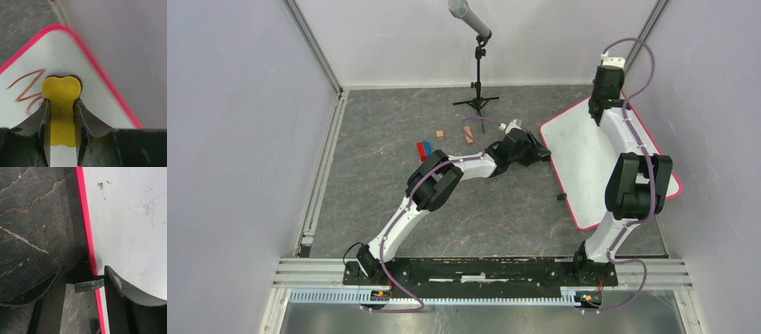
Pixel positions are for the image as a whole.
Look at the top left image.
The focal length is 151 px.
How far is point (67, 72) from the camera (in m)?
0.146
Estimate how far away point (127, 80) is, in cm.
32.1
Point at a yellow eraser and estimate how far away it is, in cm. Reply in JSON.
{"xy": [61, 88], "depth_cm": 13.4}
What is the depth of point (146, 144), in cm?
3.3
